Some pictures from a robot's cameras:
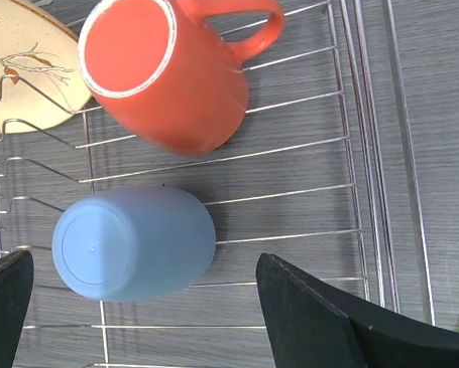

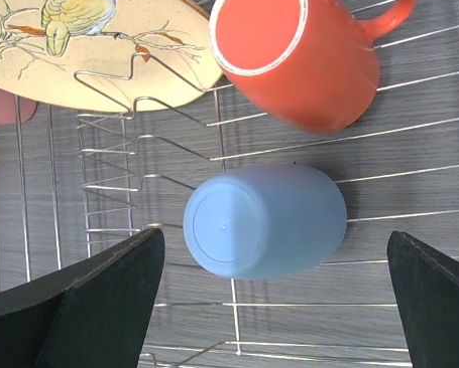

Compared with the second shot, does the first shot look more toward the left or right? Right
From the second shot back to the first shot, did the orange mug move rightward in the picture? No
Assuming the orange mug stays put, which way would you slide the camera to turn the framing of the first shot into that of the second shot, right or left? Left
